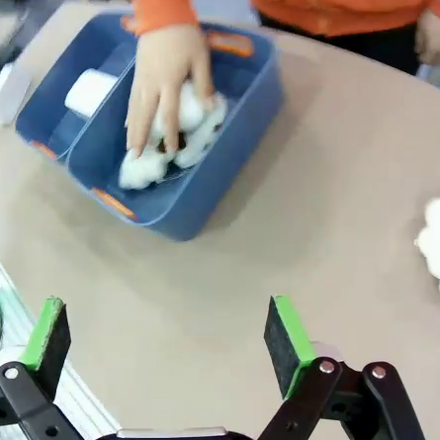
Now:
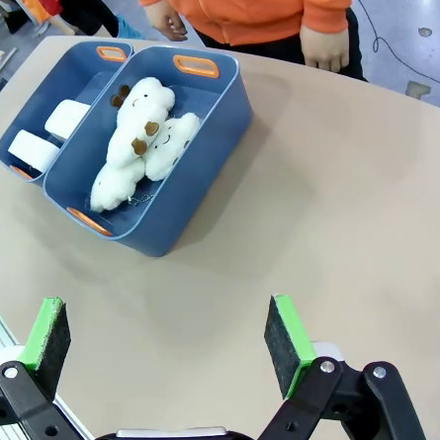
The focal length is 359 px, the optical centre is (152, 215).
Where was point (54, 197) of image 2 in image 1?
[78, 177]
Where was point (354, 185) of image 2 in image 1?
[387, 177]
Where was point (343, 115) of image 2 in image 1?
[377, 103]
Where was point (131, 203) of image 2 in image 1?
[160, 184]
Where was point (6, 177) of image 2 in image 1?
[25, 151]
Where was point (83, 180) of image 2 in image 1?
[109, 157]
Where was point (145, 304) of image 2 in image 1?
[172, 288]
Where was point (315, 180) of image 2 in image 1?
[349, 170]
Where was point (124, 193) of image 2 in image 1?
[153, 175]
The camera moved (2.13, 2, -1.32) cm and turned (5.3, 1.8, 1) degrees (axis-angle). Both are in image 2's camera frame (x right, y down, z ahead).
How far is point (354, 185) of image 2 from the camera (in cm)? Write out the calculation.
Same point in image 1: (387, 177)
Lens distortion: too large to triangulate
Depth by eye ≈ 37.2 cm
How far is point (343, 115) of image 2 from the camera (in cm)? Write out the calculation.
Same point in image 1: (377, 103)
Lens distortion: too large to triangulate
Depth by eye ≈ 41.1 cm
